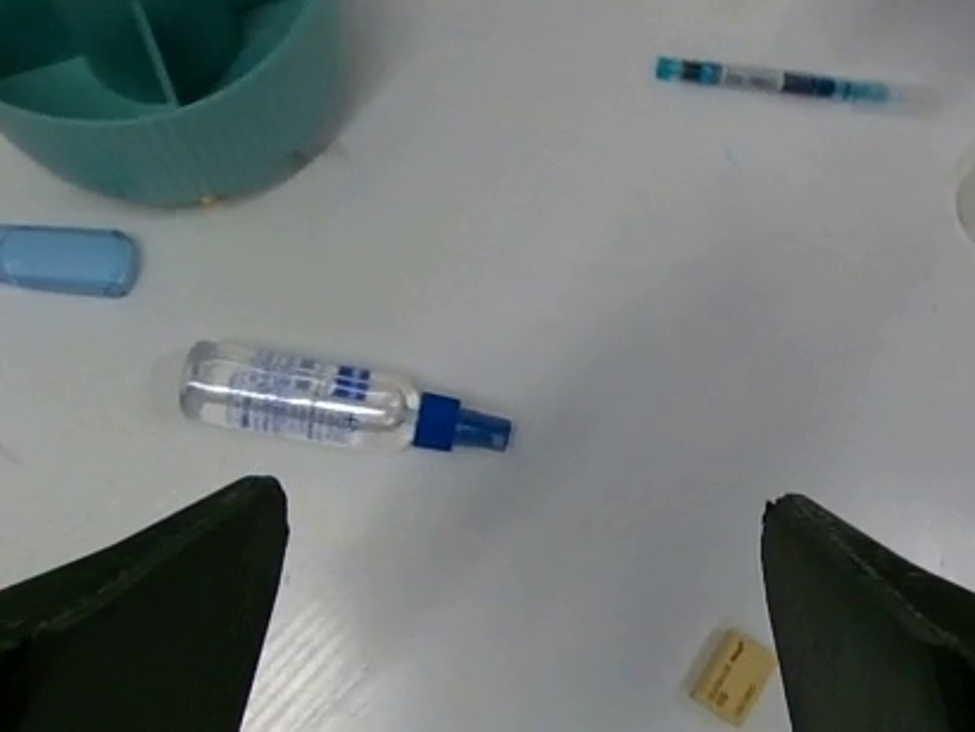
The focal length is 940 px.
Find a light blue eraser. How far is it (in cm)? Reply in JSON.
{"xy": [24, 257], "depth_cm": 37.0}
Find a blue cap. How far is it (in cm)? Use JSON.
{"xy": [438, 421], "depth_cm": 37.1}
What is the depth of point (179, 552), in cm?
11.1
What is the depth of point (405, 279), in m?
0.403
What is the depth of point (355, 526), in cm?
38.1
